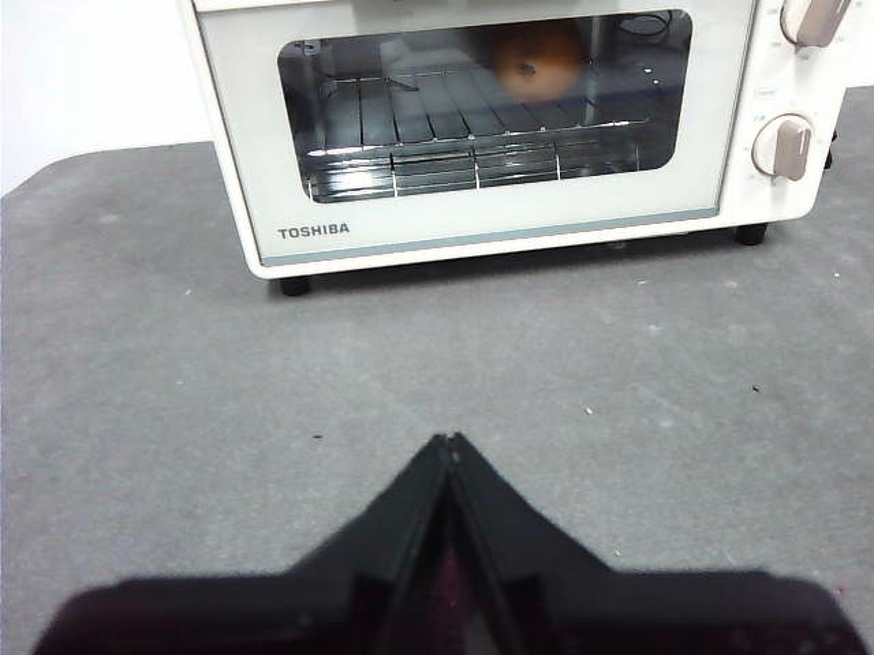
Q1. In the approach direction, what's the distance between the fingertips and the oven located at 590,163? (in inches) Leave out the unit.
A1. 11.1

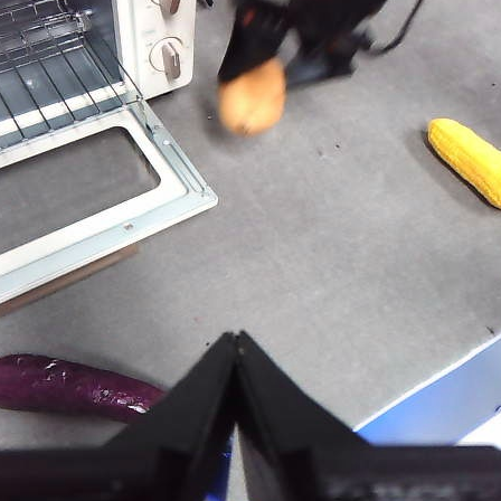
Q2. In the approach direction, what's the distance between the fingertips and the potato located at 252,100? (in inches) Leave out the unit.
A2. 16.7

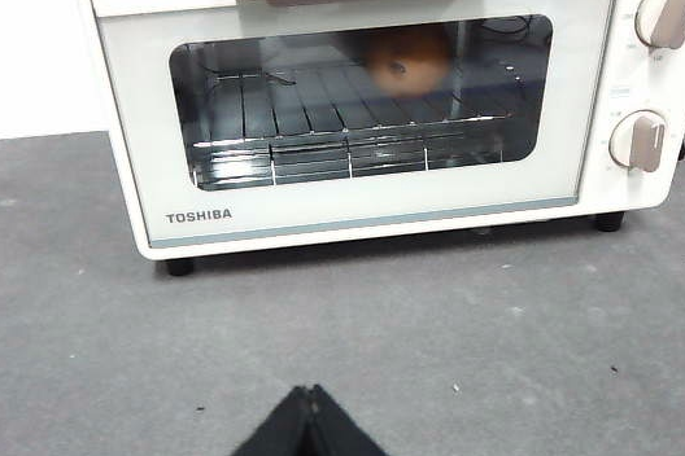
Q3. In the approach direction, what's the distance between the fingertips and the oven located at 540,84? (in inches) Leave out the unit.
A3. 11.0

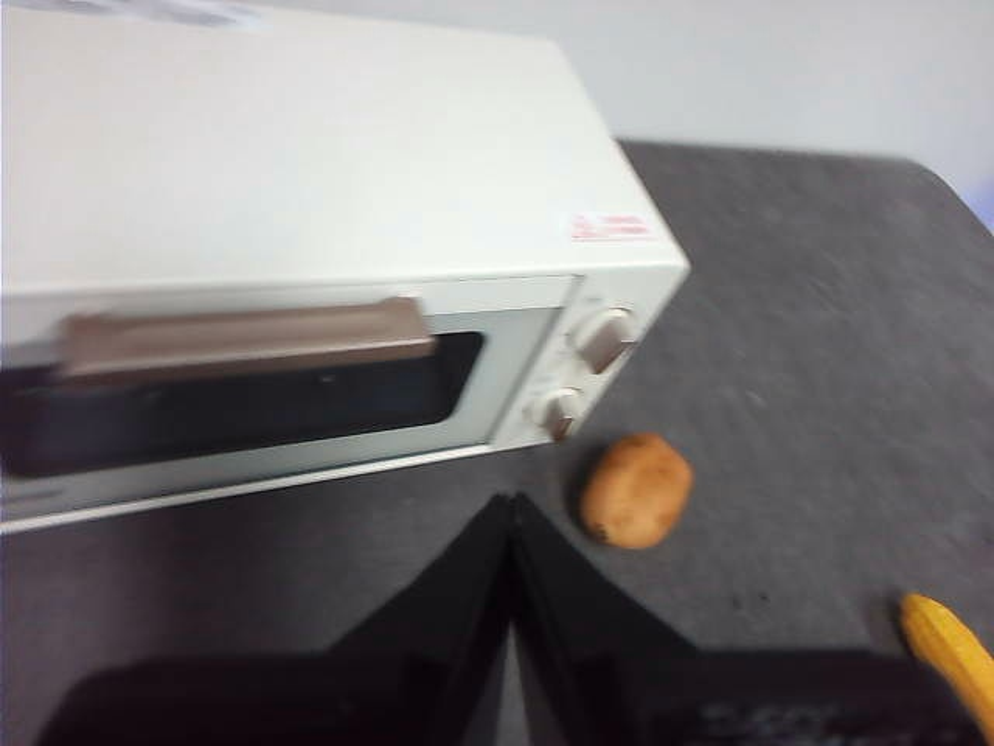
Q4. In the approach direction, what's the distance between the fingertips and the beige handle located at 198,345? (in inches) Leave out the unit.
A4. 5.9

